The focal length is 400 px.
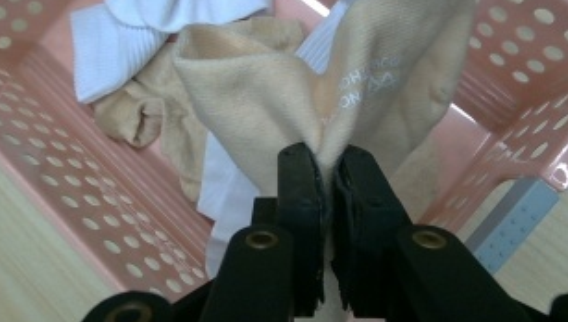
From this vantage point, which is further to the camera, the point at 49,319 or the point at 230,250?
the point at 49,319

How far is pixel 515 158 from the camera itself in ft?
0.573

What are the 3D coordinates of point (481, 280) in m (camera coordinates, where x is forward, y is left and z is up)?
(0.060, -0.030, -0.018)

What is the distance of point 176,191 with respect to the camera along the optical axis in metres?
0.247

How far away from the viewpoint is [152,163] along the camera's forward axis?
0.821 feet

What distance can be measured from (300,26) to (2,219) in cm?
22.9

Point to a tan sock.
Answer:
[330, 93]

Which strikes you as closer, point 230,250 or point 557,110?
point 230,250

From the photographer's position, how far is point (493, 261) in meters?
0.145

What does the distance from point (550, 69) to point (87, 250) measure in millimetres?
222

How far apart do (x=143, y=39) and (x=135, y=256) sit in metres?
0.130

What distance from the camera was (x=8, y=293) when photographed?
0.846 feet

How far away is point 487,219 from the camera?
15.6 cm

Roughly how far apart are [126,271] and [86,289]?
0.335 ft

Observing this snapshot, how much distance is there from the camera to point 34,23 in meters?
0.258

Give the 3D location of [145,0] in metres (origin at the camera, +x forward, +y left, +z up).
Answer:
(0.236, 0.083, 0.095)

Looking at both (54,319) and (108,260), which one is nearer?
(108,260)

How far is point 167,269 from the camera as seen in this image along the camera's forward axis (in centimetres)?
19.8
